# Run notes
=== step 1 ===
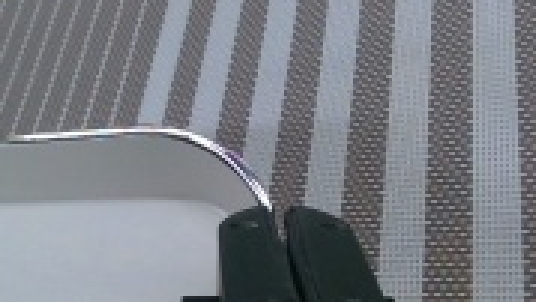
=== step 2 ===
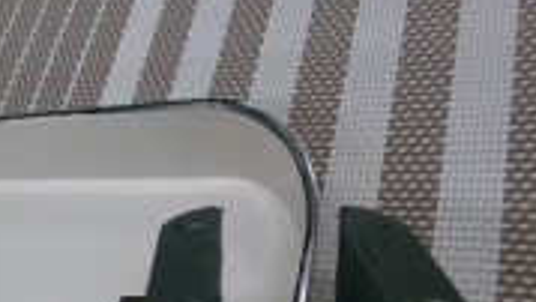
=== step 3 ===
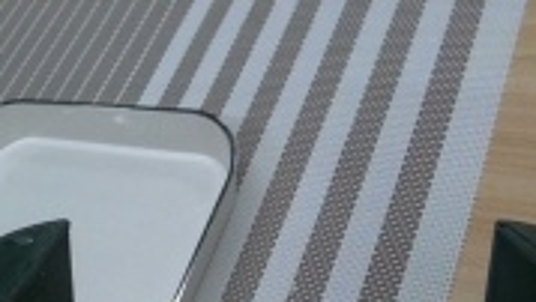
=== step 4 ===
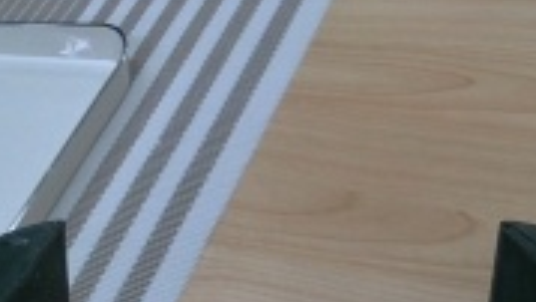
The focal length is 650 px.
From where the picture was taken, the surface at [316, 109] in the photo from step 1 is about 201 mm away.
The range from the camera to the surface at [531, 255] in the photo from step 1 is 153 mm.
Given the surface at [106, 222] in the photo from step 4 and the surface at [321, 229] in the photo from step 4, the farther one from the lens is the surface at [106, 222] in the photo from step 4.
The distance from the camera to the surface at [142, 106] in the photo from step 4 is 305 mm.
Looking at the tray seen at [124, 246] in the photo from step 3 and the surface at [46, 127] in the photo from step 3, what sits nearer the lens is the tray seen at [124, 246] in the photo from step 3.
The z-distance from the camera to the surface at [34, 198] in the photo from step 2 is 166 mm.
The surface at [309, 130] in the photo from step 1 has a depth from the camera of 198 mm.
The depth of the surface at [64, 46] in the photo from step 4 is 345 mm.
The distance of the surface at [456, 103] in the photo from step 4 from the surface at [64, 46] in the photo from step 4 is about 205 mm.
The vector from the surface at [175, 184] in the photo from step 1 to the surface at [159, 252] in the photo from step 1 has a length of 18 mm.
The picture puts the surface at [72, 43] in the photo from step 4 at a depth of 341 mm.
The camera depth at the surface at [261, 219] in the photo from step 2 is 133 mm.
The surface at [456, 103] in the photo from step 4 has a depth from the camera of 249 mm.
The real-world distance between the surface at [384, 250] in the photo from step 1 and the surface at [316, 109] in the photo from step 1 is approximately 53 mm.
